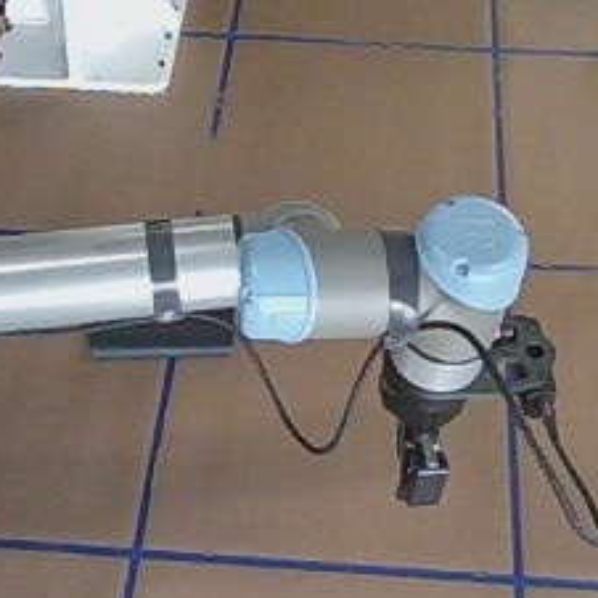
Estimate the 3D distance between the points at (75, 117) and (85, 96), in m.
0.04
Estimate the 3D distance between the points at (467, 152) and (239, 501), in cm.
58.5
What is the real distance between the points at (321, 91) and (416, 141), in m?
0.16
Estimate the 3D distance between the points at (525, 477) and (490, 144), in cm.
49.5
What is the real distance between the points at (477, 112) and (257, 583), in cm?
73.4
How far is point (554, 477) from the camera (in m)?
1.06
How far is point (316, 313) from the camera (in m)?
0.65
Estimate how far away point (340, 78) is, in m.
1.43
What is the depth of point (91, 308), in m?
0.76
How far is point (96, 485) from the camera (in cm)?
106.5
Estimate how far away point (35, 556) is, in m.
1.02
